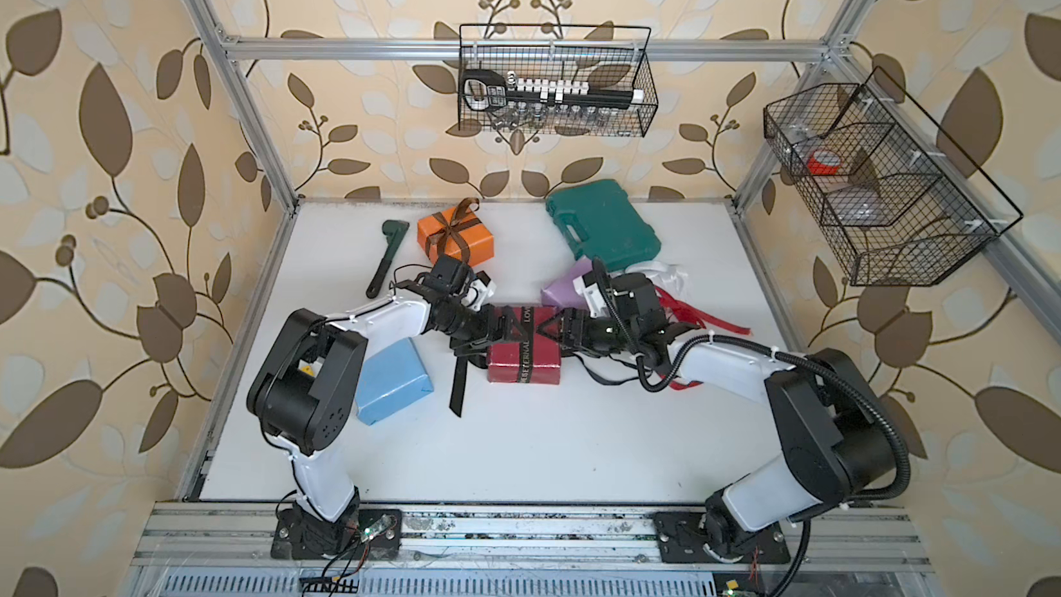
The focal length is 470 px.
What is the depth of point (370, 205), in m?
1.220
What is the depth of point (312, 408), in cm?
48.6
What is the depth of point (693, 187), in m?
1.233
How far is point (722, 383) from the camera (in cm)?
58.2
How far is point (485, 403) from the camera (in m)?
0.902
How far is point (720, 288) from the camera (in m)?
1.049
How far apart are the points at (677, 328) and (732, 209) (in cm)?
68.8
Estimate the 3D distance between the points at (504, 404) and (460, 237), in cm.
36.7
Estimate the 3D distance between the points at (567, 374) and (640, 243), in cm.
35.1
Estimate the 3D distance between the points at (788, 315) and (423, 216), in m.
0.855
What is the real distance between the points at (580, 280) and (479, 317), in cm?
19.8
